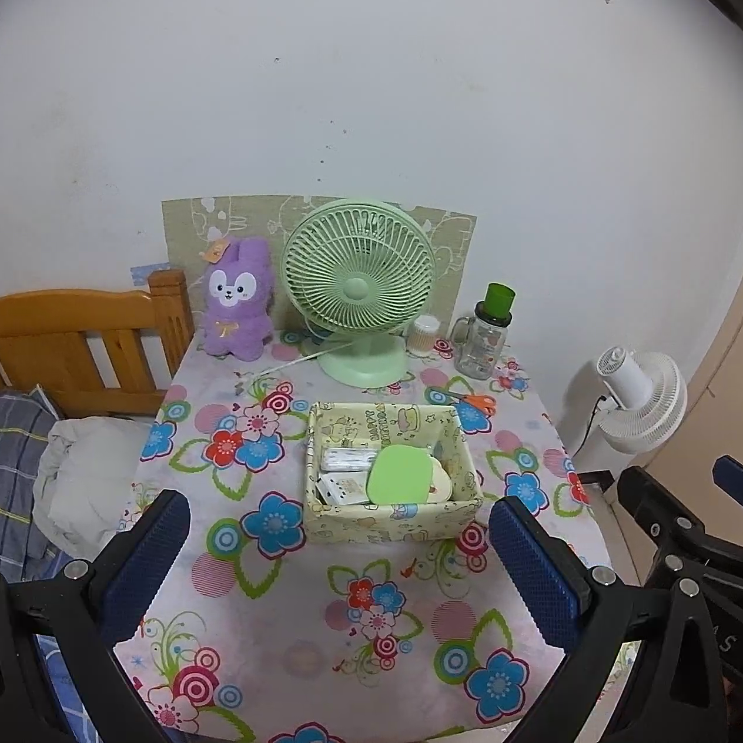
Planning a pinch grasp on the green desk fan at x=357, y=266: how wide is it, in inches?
Around 8.3 inches.
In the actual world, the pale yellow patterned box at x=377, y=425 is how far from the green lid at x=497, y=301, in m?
Around 0.316 metres.
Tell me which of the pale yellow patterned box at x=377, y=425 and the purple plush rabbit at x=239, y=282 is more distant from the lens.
The purple plush rabbit.
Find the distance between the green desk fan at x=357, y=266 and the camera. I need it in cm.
Around 44.3 centimetres.
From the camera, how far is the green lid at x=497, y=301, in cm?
Around 57.3 centimetres.
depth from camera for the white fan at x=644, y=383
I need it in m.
Around 0.654 metres.
